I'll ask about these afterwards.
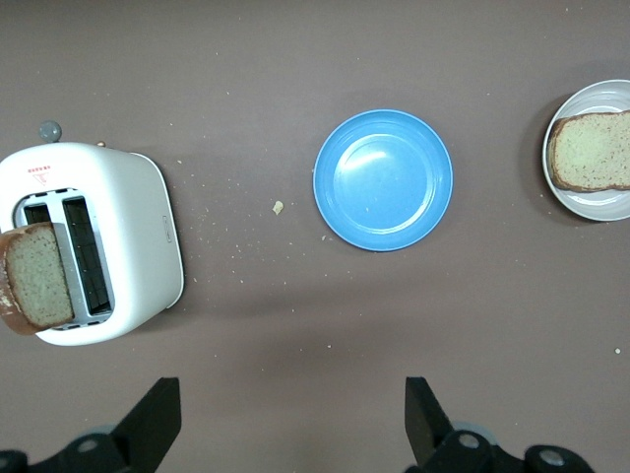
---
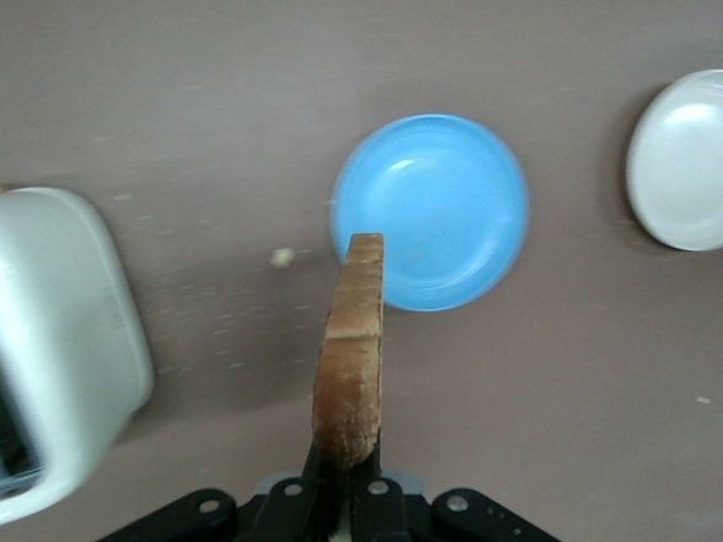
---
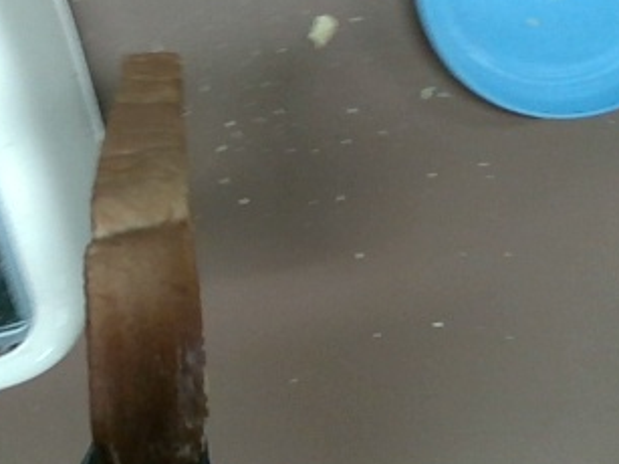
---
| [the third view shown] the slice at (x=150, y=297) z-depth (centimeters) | 12.6 |
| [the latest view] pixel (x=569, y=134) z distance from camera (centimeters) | 54.2 |
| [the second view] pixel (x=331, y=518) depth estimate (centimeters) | 12.9 |
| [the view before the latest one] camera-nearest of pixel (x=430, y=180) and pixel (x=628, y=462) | pixel (x=430, y=180) |
